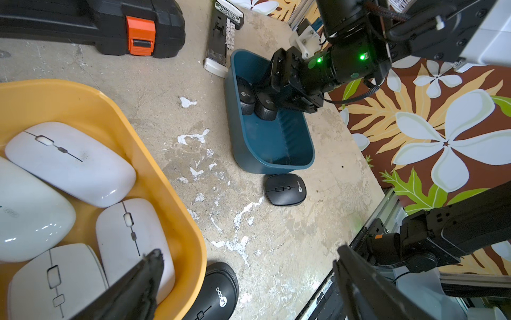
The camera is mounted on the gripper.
Hooking the white mice @ x=52, y=150 and towing it rightward across the picture would take it which way, toward the centre or away from the centre?
A. toward the centre B. away from the centre
A.
Someone behind the camera has a finger on the black mice @ x=284, y=187. Should I tell them to slide it right or left to reach the white mice @ x=52, y=150?
A. left B. right
A.
